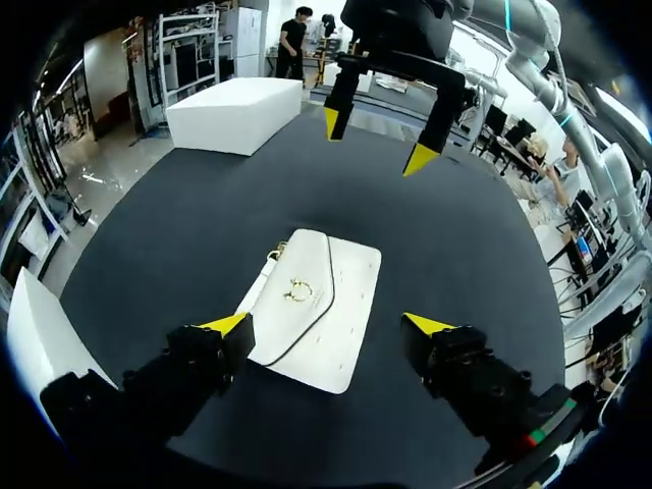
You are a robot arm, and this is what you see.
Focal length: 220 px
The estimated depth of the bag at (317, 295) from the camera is 25.1 centimetres.
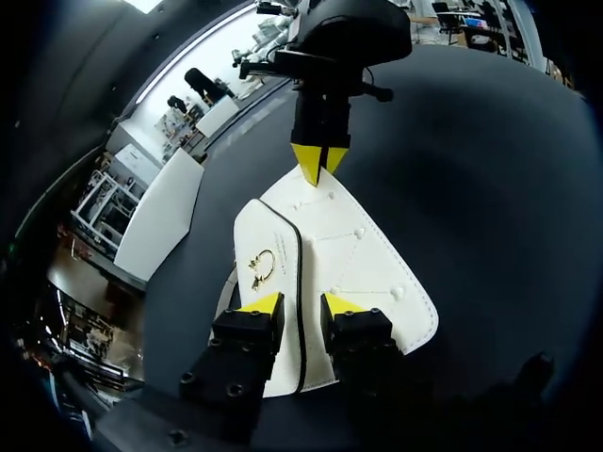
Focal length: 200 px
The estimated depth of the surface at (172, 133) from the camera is 433.7 centimetres.
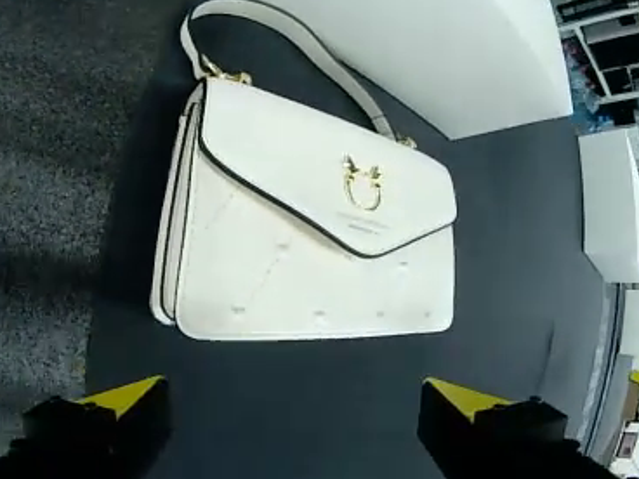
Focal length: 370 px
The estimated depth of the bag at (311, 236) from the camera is 19.6 centimetres.
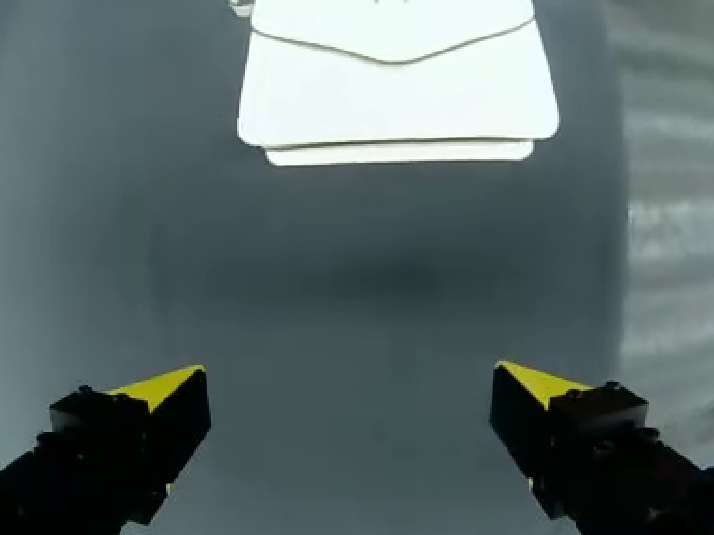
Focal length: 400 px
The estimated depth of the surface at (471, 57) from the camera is 20.9 centimetres.
